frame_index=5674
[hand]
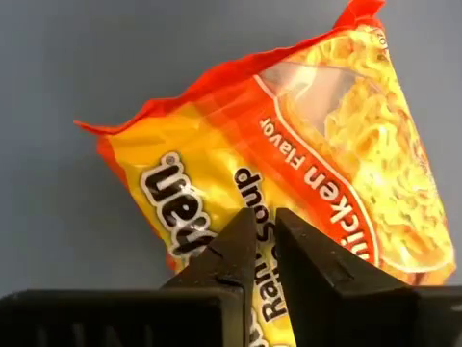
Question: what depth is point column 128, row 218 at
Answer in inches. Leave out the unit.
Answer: 5.1

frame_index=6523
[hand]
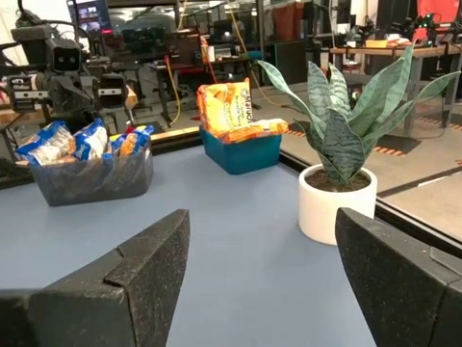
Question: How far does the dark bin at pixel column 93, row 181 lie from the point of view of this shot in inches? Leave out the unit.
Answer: 21.5

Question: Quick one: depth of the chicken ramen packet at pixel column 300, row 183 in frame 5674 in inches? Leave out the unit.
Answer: 4.3

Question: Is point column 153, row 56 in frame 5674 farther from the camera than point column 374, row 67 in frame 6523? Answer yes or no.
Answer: no

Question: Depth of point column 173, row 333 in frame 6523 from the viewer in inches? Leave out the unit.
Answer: 11.5

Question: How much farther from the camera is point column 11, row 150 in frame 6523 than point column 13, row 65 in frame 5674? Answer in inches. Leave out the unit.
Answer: 57.5

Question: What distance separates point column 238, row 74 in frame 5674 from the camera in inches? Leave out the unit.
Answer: 4.2

